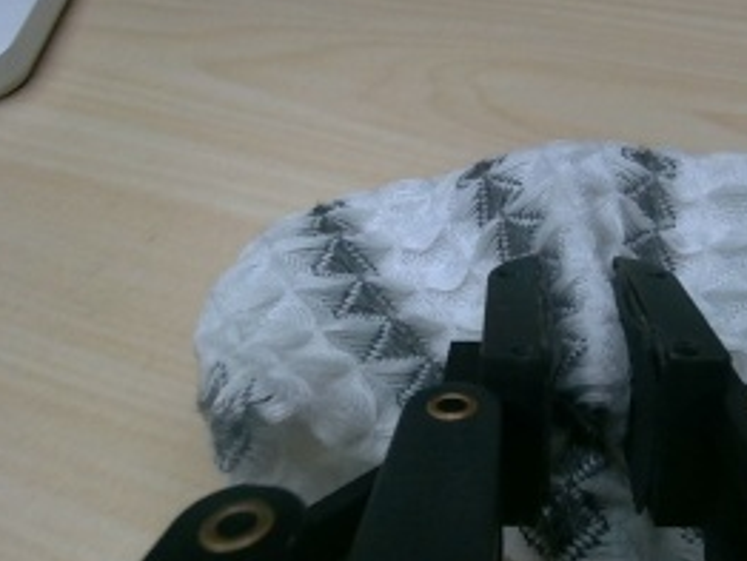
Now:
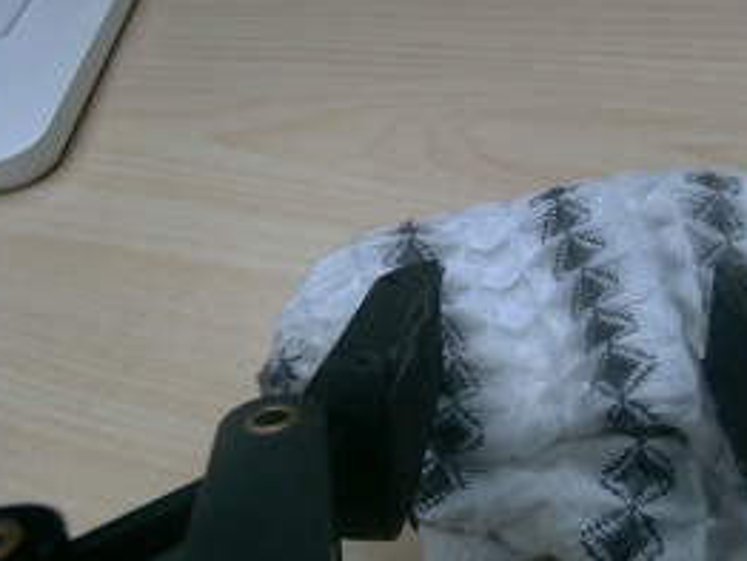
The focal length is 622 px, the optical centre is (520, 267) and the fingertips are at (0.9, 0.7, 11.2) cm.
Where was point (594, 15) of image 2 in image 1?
out of view
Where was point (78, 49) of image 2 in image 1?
out of view
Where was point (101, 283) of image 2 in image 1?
[67, 217]
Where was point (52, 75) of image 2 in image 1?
out of view
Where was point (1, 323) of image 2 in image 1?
out of view
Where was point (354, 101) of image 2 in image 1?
[354, 36]
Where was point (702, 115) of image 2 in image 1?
[731, 81]
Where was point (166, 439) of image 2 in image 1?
[130, 395]
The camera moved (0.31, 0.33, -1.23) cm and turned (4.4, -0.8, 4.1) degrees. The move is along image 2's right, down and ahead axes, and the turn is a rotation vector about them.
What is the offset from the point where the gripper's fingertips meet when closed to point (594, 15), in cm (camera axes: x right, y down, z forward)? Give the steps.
Same point in image 1: out of view, so can't triangulate
Depth by eye ≈ 24.6 cm
Right of the camera = (x − centre x) × depth ÷ focal length = (594 − 520) × 24.6 ÷ 622 = 2.9 cm
Down from the camera = (y − centre y) × depth ÷ focal length = (15 − 267) × 24.6 ÷ 622 = -10.0 cm
From the fingertips = (right, down, depth) − fingertips = (2.9, -10.0, 24.6) − (0.9, 0.7, 11.2) = (2.0, -10.7, 13.4) cm
Between the fingers? no
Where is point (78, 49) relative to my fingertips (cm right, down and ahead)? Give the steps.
Same point in image 1: out of view, so can't triangulate
Depth by eye ≈ 24.2 cm
Right of the camera ≈ -17.4 cm
Down from the camera ≈ -8.6 cm
From the fingertips = (right, down, depth) − fingertips = (-17.4, -8.6, 24.2) − (0.9, 0.7, 11.2) = (-18.3, -9.3, 13.0) cm
Between the fingers? no
